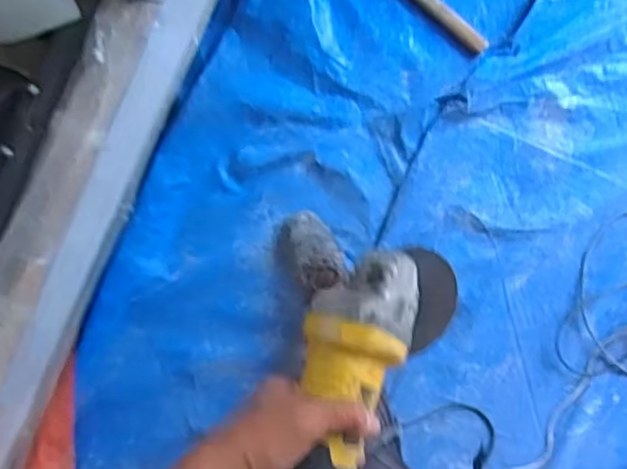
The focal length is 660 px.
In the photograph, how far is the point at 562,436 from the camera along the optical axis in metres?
1.36

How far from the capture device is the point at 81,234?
1182mm

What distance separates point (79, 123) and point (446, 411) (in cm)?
89.1

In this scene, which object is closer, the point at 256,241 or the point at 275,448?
the point at 275,448

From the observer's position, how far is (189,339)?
4.722 ft

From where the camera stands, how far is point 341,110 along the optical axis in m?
1.41

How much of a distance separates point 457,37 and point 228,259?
0.67m

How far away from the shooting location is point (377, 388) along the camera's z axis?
50.0 cm

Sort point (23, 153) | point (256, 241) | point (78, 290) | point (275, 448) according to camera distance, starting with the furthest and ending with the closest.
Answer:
point (256, 241), point (78, 290), point (23, 153), point (275, 448)

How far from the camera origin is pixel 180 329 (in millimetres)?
1433

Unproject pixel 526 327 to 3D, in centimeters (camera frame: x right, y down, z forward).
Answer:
(46.0, 20.1, 136.6)

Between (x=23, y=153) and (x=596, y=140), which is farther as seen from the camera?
(x=596, y=140)

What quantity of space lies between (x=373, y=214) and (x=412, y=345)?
2.848ft

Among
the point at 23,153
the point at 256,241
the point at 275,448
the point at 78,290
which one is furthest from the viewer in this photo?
the point at 256,241

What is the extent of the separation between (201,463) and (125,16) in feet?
2.30

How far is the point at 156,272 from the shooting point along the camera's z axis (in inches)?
55.77

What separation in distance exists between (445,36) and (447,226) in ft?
1.31

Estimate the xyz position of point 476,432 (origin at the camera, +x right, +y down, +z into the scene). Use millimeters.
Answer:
(350, 427, 1357)

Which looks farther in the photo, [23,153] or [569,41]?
[569,41]

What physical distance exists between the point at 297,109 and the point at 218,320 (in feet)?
1.55

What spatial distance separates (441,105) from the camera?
1.36m

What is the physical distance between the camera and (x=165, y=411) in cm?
145.6

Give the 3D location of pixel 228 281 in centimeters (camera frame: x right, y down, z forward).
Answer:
(-17.1, 10.1, 140.8)
